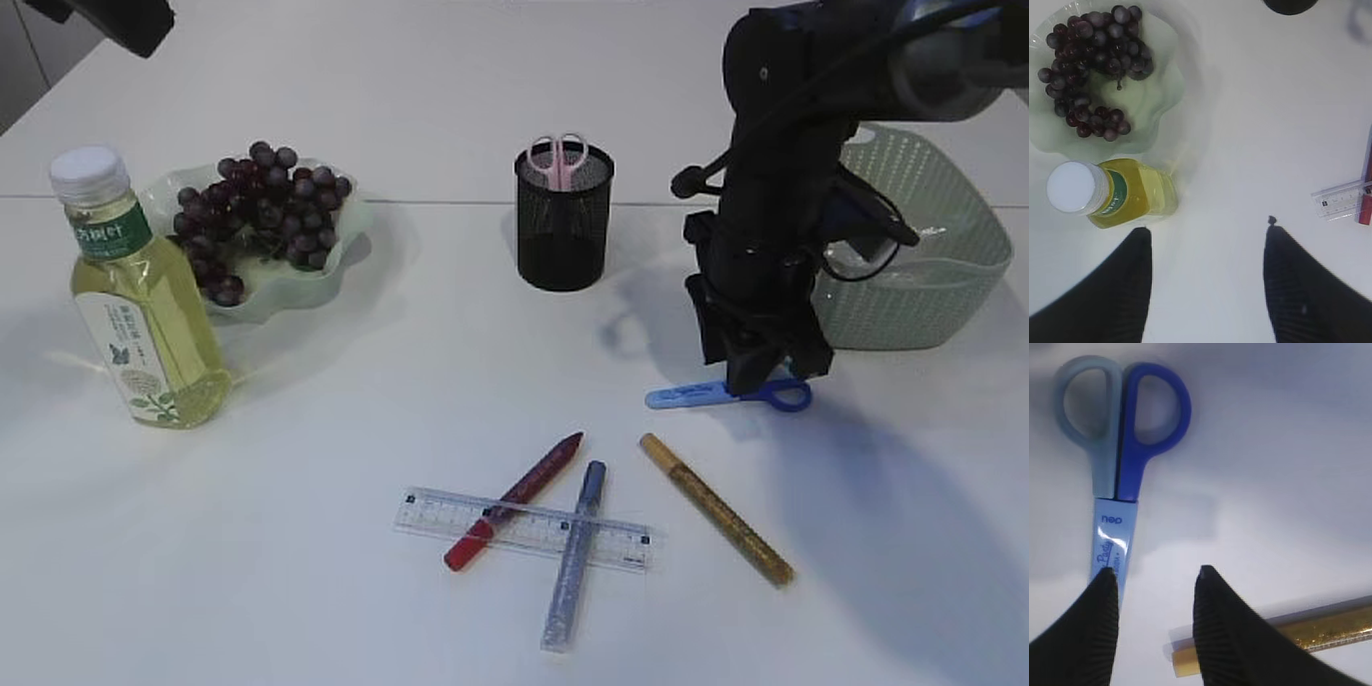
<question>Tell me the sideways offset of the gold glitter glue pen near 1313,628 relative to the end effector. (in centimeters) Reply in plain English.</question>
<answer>The side offset from the fingertips to the gold glitter glue pen near 1313,628 works out to 7.4 cm right.</answer>
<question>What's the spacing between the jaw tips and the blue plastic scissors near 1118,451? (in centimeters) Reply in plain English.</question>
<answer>From the fingertips, the distance to the blue plastic scissors near 1118,451 comes to 5.4 cm.</answer>
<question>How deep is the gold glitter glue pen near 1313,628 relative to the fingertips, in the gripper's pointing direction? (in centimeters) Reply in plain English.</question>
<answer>Along where the gripper points, the separation between its tips and the gold glitter glue pen near 1313,628 is 2.4 cm.</answer>
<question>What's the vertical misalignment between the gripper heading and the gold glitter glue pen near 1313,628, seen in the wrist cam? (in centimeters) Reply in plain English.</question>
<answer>Aligning the fingers with the gold glitter glue pen near 1313,628, as seen in the wrist camera, takes a vertical move of 4.8 cm down.</answer>
